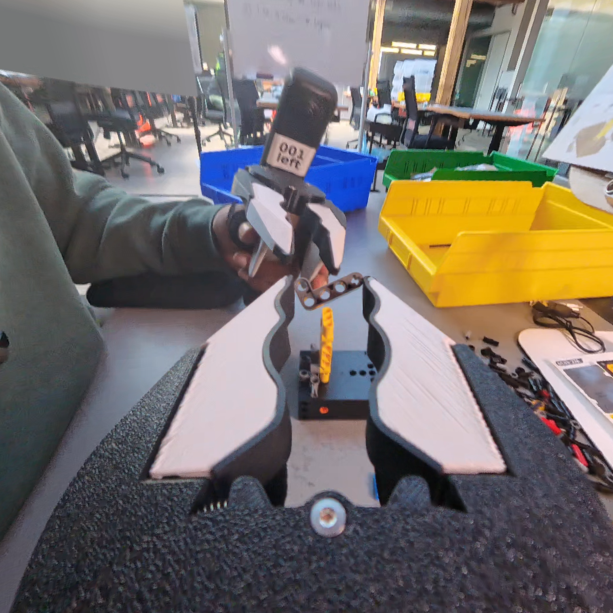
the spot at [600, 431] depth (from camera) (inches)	9.1
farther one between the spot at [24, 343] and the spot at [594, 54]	spot at [594, 54]
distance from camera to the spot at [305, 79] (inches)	10.0
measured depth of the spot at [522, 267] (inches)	13.8
